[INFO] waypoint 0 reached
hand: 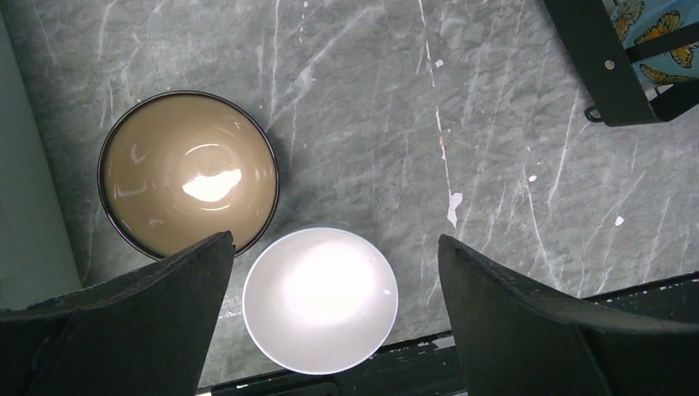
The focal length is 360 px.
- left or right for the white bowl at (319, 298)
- left
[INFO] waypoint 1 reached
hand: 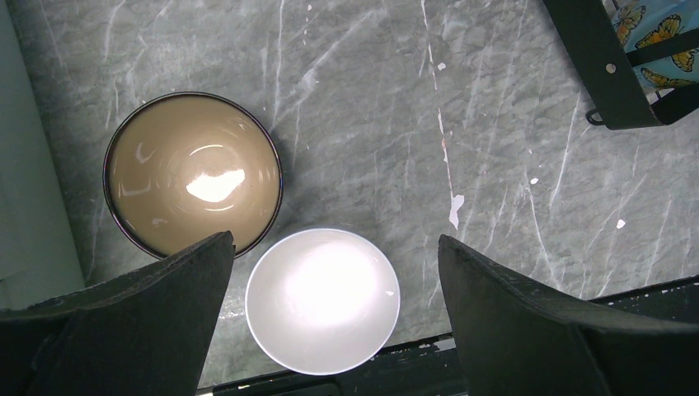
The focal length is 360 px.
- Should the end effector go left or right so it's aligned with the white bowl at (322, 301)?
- left
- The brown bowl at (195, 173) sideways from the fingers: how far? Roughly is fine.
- left 0.12 metres
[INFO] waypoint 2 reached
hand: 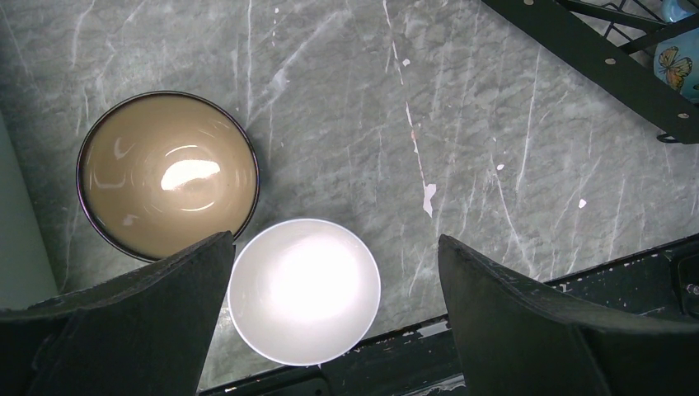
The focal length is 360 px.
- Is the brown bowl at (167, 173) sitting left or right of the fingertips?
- left
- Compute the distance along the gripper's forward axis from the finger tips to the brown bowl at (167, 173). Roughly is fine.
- around 0.12 metres
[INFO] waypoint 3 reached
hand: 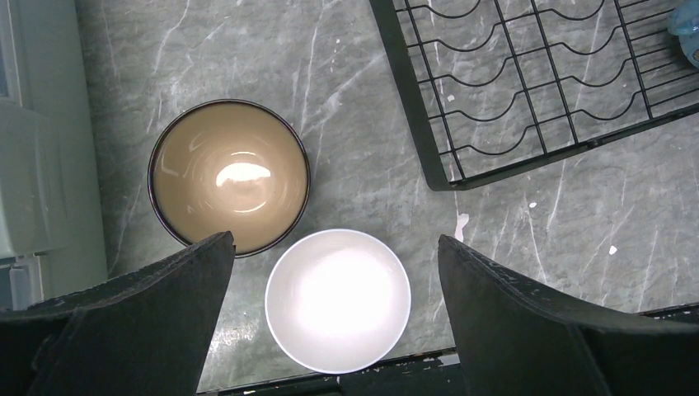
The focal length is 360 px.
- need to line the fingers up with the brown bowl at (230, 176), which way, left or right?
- left
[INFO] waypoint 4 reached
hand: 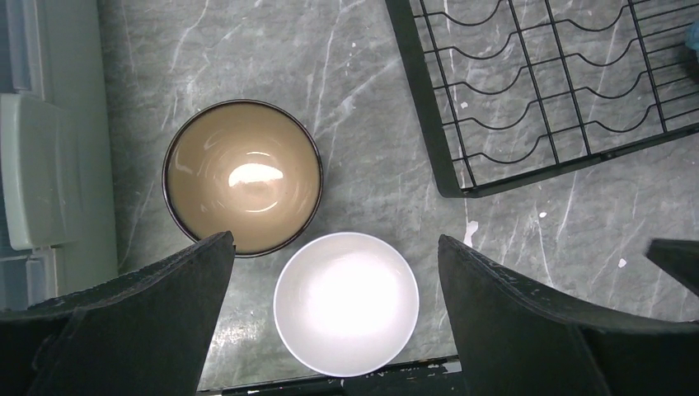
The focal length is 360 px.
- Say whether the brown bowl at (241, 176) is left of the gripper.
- yes
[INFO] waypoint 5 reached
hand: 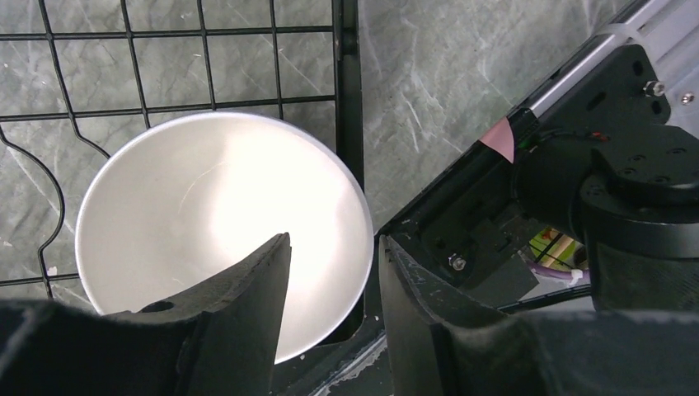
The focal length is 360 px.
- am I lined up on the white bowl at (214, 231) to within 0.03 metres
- no
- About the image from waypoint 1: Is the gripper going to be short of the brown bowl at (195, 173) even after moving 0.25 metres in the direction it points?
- no
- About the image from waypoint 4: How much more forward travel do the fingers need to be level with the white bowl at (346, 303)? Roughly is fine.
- around 0.06 metres
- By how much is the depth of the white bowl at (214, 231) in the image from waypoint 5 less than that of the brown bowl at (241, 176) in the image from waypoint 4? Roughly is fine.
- 0.14 metres
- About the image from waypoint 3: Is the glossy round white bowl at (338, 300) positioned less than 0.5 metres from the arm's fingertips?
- yes
